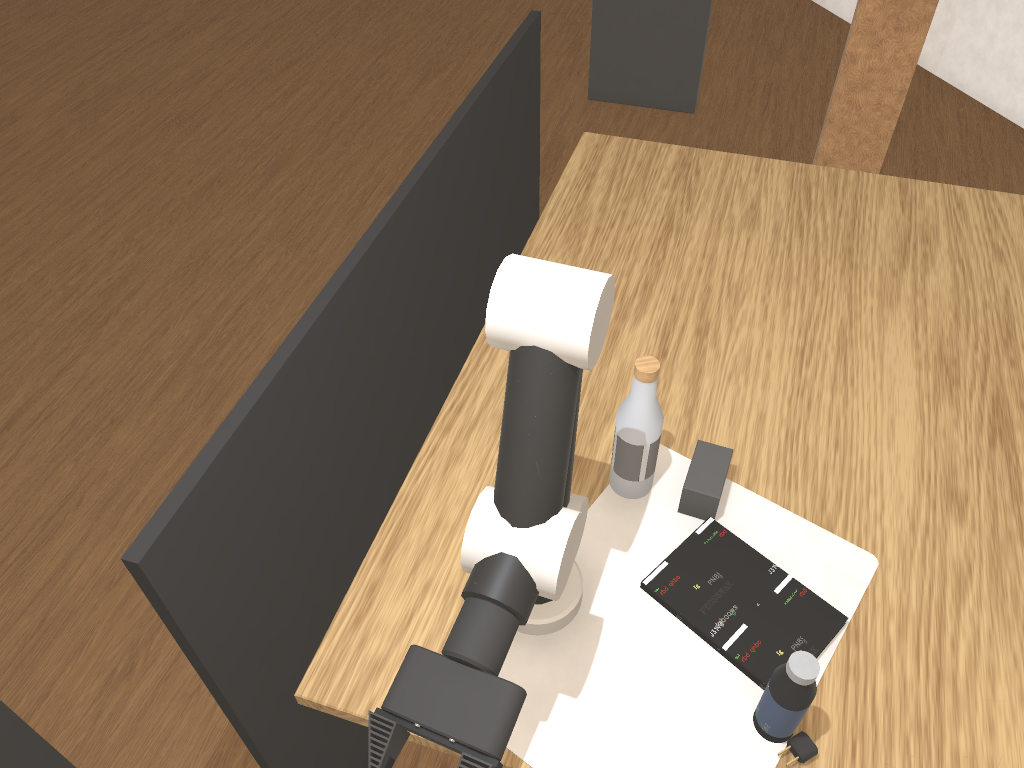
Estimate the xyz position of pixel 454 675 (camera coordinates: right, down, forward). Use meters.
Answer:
(-0.050, 0.252, 0.710)

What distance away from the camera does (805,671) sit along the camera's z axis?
0.805 m

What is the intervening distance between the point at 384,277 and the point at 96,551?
134.5 cm

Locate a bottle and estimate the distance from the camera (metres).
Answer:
(787,697), 0.826 metres

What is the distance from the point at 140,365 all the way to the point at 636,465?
1961mm

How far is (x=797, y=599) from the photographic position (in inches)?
39.45

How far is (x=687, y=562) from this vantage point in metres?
1.041

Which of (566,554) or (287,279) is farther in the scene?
(287,279)

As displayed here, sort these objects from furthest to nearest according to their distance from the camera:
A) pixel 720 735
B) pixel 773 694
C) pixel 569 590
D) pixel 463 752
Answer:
pixel 569 590
pixel 720 735
pixel 773 694
pixel 463 752

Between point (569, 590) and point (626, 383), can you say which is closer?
point (569, 590)

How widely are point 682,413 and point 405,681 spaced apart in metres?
0.664

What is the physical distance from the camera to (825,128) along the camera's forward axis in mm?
3027

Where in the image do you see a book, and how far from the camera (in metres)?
[741, 602], 1.001 metres

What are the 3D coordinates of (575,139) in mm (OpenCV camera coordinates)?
(265, -1019, 3417)

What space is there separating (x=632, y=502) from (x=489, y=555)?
415 mm

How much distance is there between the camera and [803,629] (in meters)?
0.975

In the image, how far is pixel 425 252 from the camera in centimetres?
134.1

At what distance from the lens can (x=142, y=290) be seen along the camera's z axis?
277.9 centimetres

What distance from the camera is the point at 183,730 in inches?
68.83
